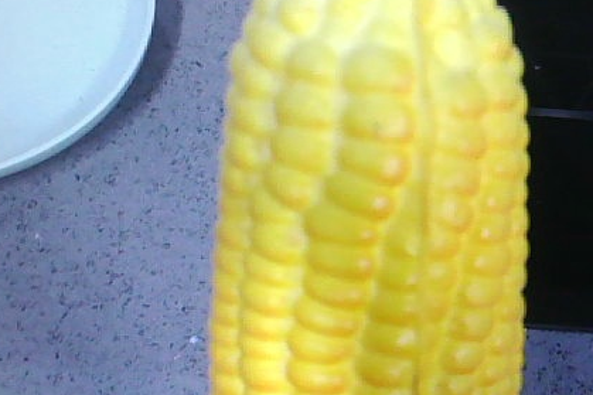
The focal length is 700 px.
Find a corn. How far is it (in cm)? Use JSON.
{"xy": [371, 232], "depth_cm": 8.3}
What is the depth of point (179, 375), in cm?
30.2
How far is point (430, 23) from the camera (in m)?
0.083
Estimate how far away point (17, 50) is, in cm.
35.6
